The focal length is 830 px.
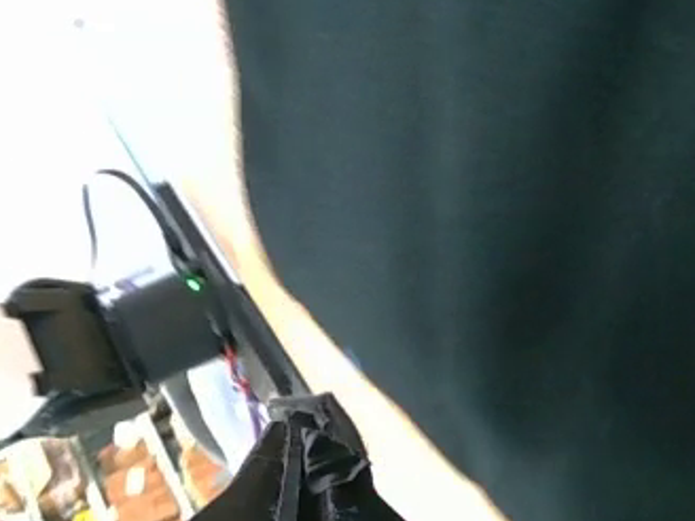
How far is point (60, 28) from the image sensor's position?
2.282 ft

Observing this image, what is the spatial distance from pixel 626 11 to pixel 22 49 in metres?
0.68

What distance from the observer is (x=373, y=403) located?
0.32 meters

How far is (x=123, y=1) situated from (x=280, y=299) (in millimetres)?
190

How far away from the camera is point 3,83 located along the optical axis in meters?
0.70

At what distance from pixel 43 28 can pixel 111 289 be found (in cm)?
29.0

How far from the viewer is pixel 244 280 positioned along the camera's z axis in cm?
47.3

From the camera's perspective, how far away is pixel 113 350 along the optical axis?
487 mm

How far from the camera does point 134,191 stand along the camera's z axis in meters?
0.61

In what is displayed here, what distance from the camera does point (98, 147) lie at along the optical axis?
78.8 cm

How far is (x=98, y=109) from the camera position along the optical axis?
75.4 cm

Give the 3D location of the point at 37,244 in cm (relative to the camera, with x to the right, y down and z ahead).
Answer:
(-31.0, -1.5, 82.2)

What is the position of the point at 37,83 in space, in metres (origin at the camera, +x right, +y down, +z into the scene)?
(-0.267, -0.151, 0.717)

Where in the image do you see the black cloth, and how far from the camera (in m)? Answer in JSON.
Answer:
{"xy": [615, 147], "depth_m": 0.111}
